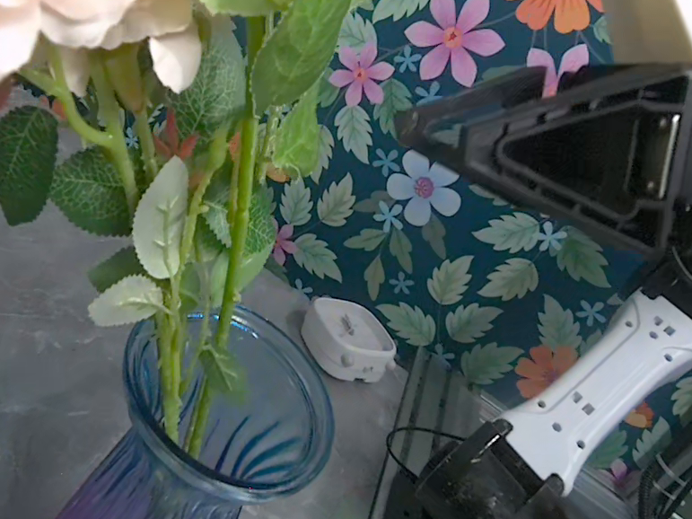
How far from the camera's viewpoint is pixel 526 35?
668mm

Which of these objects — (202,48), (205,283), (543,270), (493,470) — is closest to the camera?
(202,48)

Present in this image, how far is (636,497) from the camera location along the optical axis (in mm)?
813

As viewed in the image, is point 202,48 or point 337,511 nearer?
point 202,48

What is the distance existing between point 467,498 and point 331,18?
361 millimetres

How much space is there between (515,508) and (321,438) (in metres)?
0.211

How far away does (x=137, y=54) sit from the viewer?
0.157 metres

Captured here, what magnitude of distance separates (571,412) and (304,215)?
1.459ft

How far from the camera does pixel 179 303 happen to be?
0.223 m

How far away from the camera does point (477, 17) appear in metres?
0.673

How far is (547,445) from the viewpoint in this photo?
46.7cm

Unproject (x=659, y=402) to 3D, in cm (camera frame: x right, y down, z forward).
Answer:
(36.5, 15.4, 79.7)

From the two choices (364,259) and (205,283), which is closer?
(205,283)

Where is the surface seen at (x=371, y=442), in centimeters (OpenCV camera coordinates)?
(1.9, 17.3, 65.3)

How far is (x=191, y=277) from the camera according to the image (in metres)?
0.217

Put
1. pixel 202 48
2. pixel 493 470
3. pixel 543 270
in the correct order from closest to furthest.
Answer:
pixel 202 48 < pixel 493 470 < pixel 543 270

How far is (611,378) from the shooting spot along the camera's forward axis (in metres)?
0.499

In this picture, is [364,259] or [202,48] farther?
[364,259]

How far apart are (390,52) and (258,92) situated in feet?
1.928

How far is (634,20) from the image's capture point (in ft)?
0.866

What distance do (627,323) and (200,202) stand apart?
0.424 m

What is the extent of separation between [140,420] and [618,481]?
763 millimetres

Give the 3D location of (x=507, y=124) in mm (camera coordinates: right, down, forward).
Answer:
(57, -47, 224)
